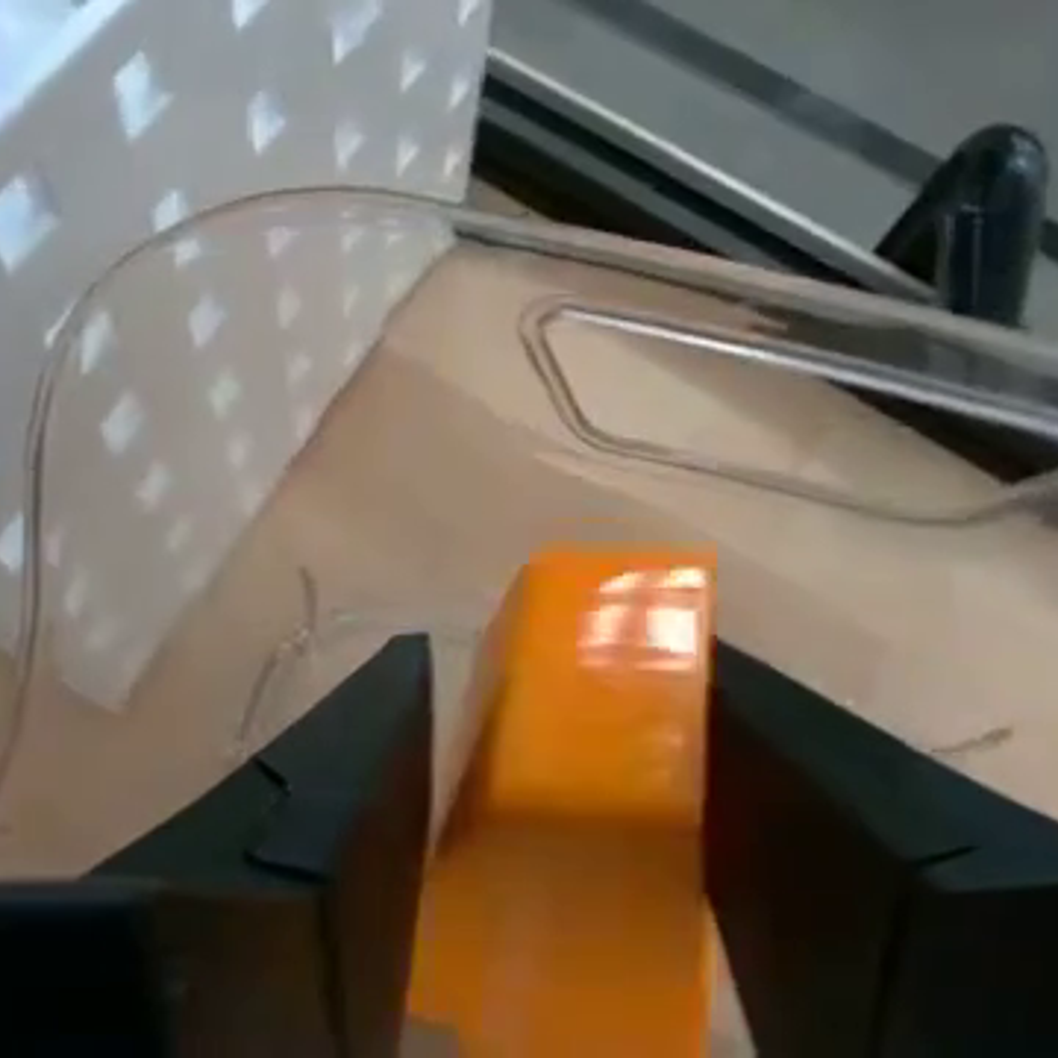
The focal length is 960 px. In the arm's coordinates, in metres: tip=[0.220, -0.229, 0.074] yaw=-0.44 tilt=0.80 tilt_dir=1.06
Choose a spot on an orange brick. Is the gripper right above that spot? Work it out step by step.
Orange brick: pixel (592, 692)
Where the gripper would land: (568, 690)
Offset right in the picture ≈ -0.001 m
Offset up in the picture ≈ -0.005 m
Picture right, in the arm's axes = (cos(yaw), sin(yaw)) = (cos(-0.44), sin(-0.44)) = (0.905, -0.426)
Picture up, in the arm's axes = (-sin(yaw), cos(yaw)) = (0.426, 0.905)
Move = offset right × picture right + offset up × picture up = -0.001 × (0.905, -0.426) + (-0.005) × (0.426, 0.905) = (-0.003, -0.004) m
Goal = tip + move = (0.220, -0.229) + (-0.003, -0.004) = (0.217, -0.233) m
Distance to move = √((-0.003)² + (-0.004)²) = 0.005 m
Lined up (within 0.02 m)? 0.005 < 0.02, so yes
